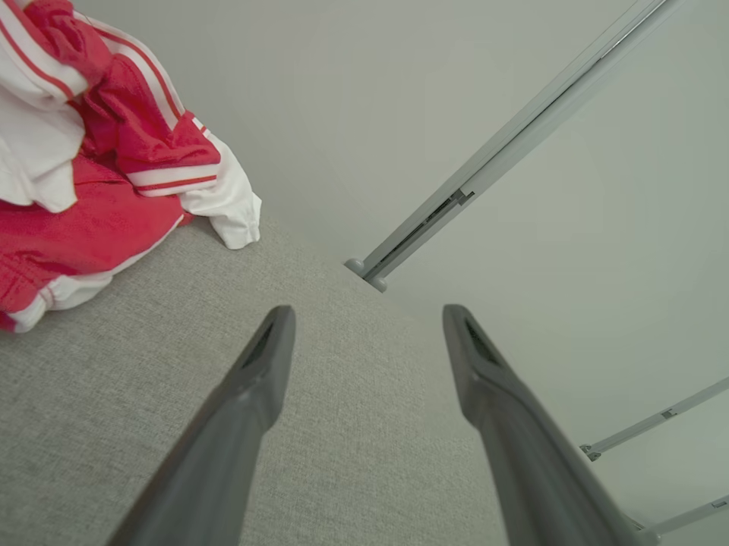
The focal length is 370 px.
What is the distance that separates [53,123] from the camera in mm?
203

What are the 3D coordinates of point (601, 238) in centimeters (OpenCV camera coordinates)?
(51.8, -7.6, 78.8)

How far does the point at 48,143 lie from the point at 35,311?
0.10 meters

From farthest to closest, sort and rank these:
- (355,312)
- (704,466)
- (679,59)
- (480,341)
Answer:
(704,466), (679,59), (355,312), (480,341)

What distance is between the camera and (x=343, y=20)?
59.6cm

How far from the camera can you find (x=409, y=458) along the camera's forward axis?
27.5cm

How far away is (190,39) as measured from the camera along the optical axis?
2.011ft

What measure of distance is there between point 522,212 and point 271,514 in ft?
2.41

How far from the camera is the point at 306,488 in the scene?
0.660 feet

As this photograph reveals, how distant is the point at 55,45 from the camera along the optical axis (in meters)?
0.18

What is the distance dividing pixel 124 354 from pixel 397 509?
7.44 inches

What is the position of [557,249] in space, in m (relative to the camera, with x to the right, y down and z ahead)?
(0.425, -0.053, 0.804)

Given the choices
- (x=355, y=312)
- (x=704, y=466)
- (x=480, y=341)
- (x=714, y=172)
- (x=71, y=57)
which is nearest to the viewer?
(x=480, y=341)

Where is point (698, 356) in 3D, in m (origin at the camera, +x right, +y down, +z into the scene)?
(0.932, 0.231, 0.965)

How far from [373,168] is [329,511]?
2.024 ft

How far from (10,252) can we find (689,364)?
1.38 meters

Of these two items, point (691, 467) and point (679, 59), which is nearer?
point (679, 59)

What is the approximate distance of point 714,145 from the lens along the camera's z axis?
26.73 inches

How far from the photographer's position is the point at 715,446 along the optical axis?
1162 millimetres

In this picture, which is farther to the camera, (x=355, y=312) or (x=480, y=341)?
(x=355, y=312)

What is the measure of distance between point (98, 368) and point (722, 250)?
3.717 feet

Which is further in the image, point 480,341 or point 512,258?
point 512,258

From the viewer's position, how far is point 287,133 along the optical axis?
68.8 cm
